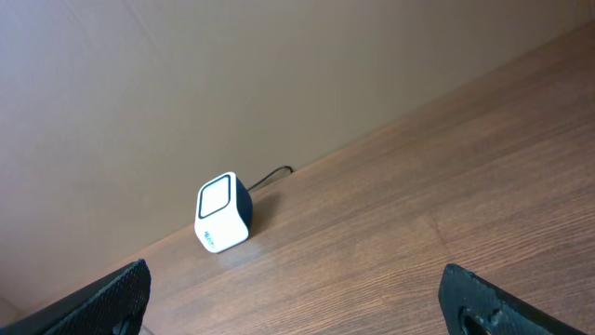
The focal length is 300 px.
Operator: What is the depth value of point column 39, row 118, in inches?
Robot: 23.6 inches
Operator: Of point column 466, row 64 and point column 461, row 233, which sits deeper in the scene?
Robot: point column 466, row 64
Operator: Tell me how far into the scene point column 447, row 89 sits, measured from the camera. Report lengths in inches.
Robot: 22.4 inches
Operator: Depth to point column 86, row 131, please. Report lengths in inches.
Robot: 24.1 inches
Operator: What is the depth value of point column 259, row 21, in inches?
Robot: 20.3 inches
